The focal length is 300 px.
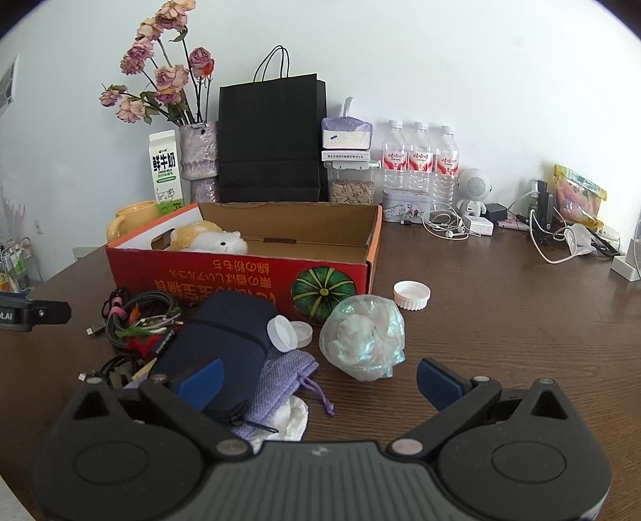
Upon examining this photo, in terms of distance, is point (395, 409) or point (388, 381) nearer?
point (395, 409)

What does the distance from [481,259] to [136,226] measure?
2.075 ft

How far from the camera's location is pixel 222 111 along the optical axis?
0.595 m

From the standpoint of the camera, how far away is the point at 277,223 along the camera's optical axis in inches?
19.18

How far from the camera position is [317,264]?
0.252 metres

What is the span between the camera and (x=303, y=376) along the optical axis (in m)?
0.213

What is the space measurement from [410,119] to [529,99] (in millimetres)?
348

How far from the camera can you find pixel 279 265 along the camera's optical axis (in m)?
0.260

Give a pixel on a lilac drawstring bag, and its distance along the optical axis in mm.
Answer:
(284, 380), 205 mm

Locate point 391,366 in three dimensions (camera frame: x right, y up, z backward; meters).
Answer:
(0.055, -0.061, -0.225)

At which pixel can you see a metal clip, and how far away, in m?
(146,324), 0.233 m

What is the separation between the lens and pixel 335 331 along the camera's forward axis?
209 mm

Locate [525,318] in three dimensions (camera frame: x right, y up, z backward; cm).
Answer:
(24.2, -3.4, -29.1)

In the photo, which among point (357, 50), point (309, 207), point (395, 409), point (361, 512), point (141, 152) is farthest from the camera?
point (141, 152)

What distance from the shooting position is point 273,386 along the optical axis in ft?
0.651

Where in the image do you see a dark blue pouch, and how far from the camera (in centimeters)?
(224, 332), 21.0 centimeters

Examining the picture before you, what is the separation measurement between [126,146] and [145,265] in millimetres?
818

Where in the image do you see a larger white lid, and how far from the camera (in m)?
(411, 294), 0.327 m

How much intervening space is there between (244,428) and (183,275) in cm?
19.2

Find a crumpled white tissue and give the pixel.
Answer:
(292, 417)

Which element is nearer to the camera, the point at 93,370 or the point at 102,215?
the point at 93,370

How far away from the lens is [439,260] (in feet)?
1.433
